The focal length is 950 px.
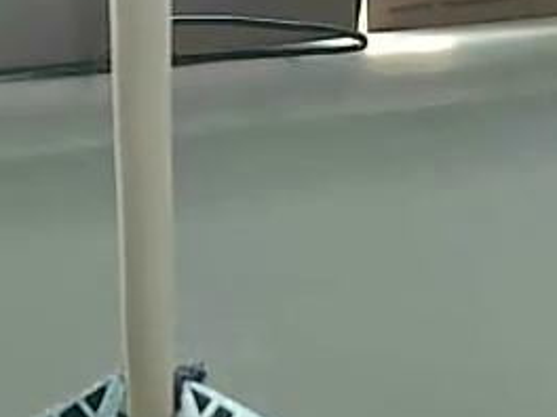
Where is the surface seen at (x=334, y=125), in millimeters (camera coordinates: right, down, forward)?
(27, -40, 473)

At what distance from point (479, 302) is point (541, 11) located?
16.1cm

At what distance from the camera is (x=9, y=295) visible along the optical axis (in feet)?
1.418

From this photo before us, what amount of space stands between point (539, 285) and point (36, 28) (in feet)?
0.993

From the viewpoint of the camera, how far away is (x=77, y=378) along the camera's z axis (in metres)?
0.452

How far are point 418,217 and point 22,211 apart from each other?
20.2 centimetres

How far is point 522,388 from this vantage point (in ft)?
1.787

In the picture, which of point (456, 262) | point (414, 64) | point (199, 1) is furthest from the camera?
point (456, 262)

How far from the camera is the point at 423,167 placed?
1.626 feet

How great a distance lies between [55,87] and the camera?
1.307 feet

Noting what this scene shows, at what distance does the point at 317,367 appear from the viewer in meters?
0.497

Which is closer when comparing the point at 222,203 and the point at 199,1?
the point at 199,1

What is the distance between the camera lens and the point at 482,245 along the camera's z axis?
1.698ft

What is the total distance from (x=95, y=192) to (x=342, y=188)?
125mm

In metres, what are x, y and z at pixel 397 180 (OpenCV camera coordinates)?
(0.059, -0.014, 0.492)

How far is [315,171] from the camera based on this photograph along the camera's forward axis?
0.475 metres

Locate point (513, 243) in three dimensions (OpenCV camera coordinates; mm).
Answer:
(124, 19, 524)

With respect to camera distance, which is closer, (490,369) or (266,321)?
(266,321)

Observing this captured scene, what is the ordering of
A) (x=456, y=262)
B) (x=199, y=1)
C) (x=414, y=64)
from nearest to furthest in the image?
(x=199, y=1), (x=414, y=64), (x=456, y=262)

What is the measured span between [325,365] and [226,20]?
0.629 feet

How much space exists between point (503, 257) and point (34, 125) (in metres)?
0.263

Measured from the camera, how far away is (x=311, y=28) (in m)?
0.419

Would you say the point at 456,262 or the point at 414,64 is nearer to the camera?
the point at 414,64
